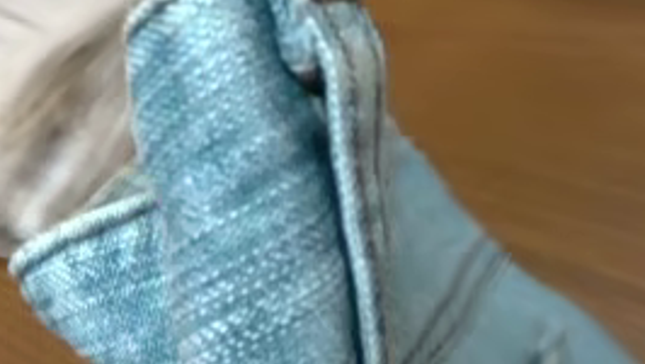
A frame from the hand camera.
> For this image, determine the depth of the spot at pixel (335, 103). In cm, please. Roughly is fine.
8
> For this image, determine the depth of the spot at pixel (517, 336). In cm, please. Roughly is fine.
35
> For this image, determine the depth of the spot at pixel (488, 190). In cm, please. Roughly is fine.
39
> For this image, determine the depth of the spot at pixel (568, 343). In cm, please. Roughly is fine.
34
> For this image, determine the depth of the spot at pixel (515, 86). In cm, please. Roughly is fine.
43
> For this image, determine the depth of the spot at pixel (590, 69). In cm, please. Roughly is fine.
42
